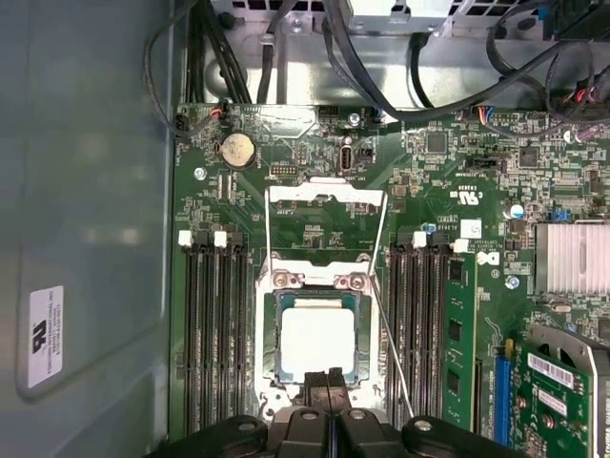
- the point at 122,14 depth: 16.7 cm.
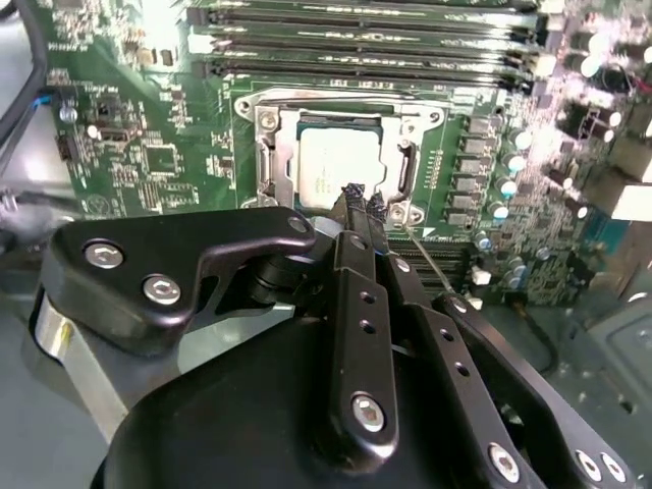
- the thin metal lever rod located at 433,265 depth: 24.0 cm.
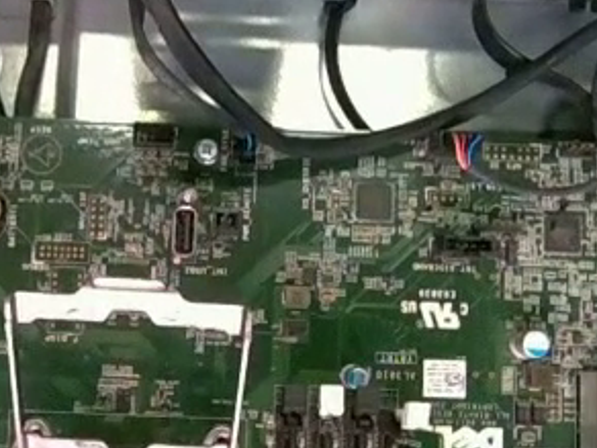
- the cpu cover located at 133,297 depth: 23.7 cm.
